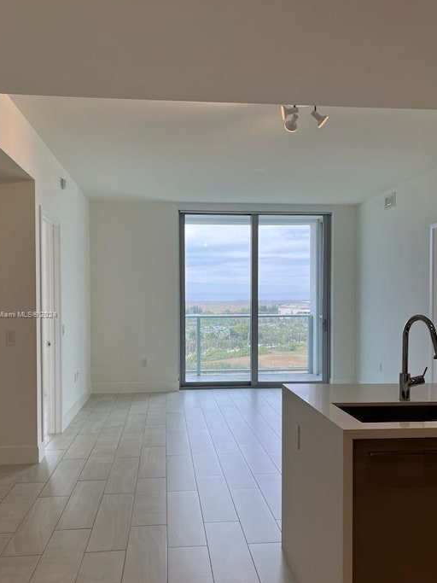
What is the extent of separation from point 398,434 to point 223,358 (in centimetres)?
590

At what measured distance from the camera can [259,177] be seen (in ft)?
18.9

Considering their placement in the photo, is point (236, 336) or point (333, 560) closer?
point (333, 560)

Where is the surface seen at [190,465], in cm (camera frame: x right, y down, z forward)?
(-23, 142, 394)

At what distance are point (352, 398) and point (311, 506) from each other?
0.52 metres

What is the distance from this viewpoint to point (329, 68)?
240 cm

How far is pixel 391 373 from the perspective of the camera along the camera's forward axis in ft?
20.8

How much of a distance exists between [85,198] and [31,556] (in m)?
5.19

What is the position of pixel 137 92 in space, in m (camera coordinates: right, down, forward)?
(-0.43, -1.05, 2.65)

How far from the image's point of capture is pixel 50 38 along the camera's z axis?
212 centimetres

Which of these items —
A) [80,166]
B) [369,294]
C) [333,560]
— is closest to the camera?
[333,560]

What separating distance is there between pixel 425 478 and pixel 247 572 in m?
1.09

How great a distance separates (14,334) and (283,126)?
277 cm

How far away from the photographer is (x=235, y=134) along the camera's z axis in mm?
4176

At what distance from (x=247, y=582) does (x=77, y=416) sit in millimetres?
3849

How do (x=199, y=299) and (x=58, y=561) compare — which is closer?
(x=58, y=561)

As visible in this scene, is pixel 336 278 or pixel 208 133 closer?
pixel 208 133

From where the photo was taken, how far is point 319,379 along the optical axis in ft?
25.2

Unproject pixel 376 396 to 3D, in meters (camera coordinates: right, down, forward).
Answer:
(0.77, 0.51, 2.35)

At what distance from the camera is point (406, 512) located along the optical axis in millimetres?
1802

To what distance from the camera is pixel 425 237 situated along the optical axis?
17.7ft

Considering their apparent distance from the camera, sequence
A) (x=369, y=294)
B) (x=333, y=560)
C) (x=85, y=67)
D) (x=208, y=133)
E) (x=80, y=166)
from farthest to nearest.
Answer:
(x=369, y=294), (x=80, y=166), (x=208, y=133), (x=85, y=67), (x=333, y=560)

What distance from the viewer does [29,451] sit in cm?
404
